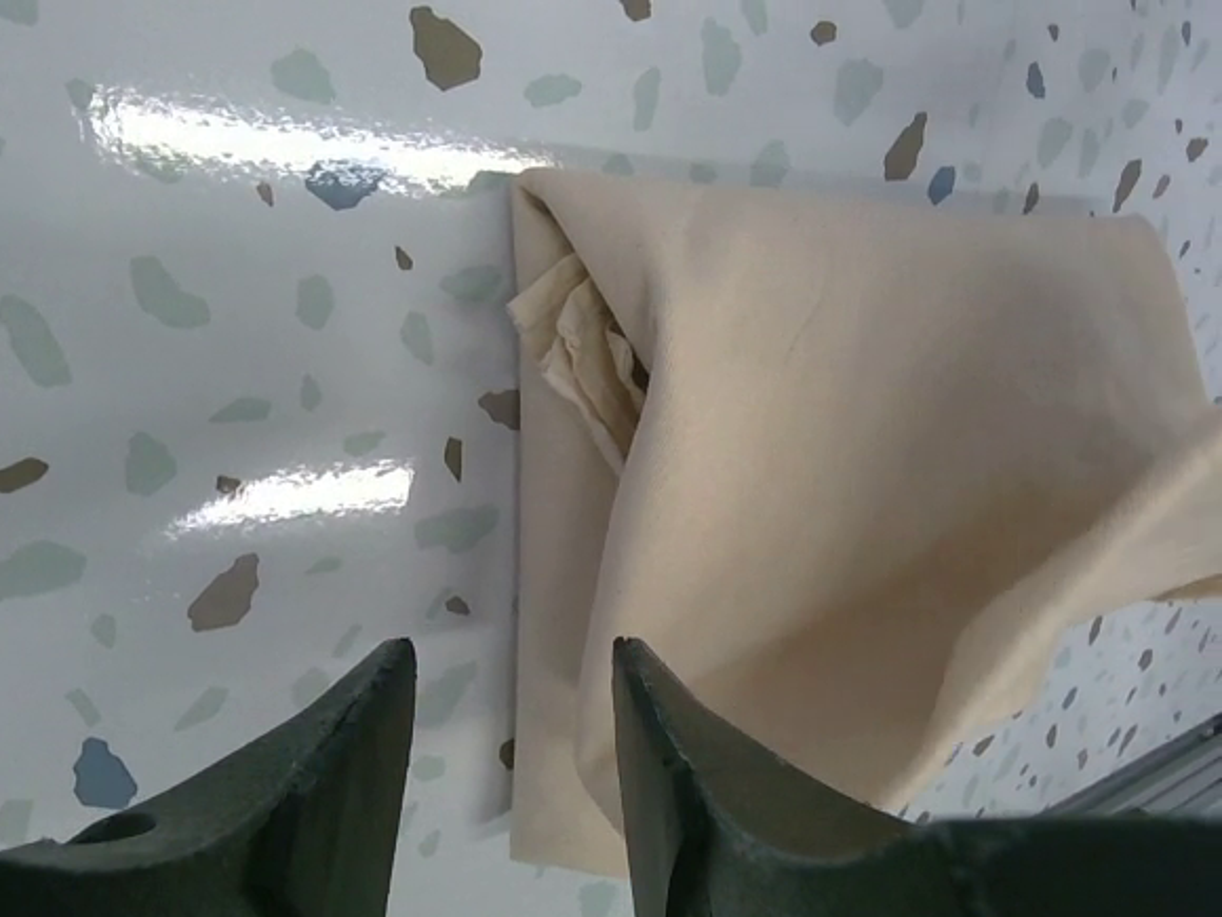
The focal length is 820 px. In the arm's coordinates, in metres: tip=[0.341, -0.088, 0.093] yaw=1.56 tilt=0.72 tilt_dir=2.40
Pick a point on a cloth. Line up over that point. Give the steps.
Cloth: at (919, 437)
Spot straight below the gripper: (368, 518)
Gap right in the picture ~ 0.125 m
Gap up in the picture ~ 0.021 m
Picture right, in the arm's axes = (cos(yaw), sin(yaw)) = (cos(1.56), sin(1.56)) = (0.011, 1.000)
Picture up, in the arm's axes = (-sin(yaw), cos(yaw)) = (-1.000, 0.011)
Move = gap right * picture right + gap up * picture up = 0.125 * (0.011, 1.000) + 0.021 * (-1.000, 0.011) = (-0.020, 0.125) m
New position = tip + move = (0.341, -0.088) + (-0.020, 0.125) = (0.321, 0.037) m
Length of the move = sqrt((-0.020)**2 + 0.125**2) = 0.127 m
Lined up before moving (within 0.02 m)? 0.127 >= 0.02, so no
